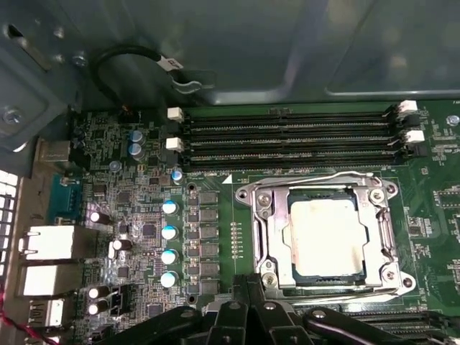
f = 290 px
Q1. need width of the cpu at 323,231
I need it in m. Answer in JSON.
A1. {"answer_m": 0.044}

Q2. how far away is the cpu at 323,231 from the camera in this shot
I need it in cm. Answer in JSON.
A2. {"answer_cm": 16.7}

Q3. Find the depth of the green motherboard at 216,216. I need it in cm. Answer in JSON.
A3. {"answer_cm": 17.4}

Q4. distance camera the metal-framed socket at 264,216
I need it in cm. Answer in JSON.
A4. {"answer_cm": 17.4}

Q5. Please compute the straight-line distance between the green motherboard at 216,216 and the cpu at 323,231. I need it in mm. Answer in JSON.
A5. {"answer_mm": 64}

